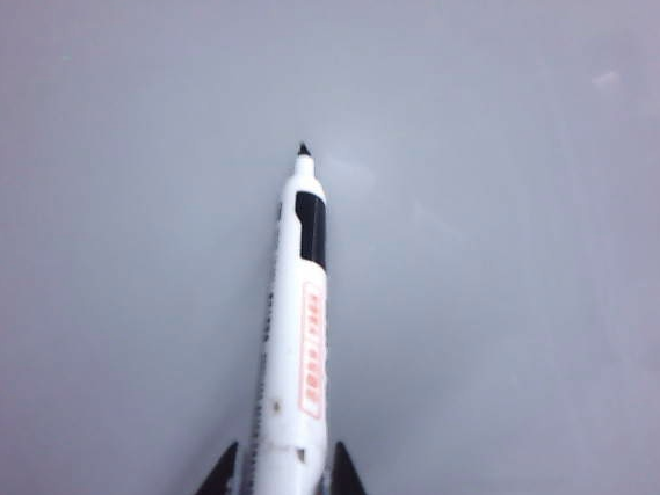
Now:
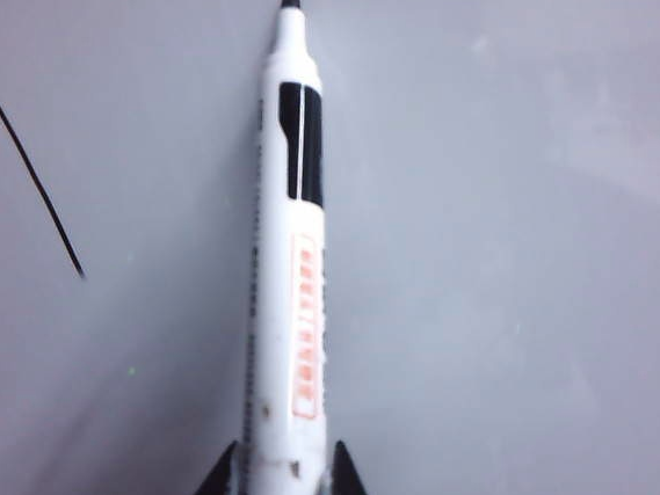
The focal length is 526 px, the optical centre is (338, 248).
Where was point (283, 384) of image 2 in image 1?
moved
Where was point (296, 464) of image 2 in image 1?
moved
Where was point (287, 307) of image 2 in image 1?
moved
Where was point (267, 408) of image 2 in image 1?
moved
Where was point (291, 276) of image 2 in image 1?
moved
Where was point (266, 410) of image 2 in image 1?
moved
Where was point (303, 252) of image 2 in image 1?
moved
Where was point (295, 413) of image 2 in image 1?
moved
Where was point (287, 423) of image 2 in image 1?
moved
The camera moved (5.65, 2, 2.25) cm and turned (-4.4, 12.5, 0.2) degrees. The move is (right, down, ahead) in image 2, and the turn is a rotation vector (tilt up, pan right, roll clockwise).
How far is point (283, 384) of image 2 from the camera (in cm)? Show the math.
Match in image 1: it moved, so can't triangulate
Estimated depth ~ 8.9 cm
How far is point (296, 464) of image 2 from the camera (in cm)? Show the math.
Match in image 1: it moved, so can't triangulate
Estimated depth ~ 8.4 cm
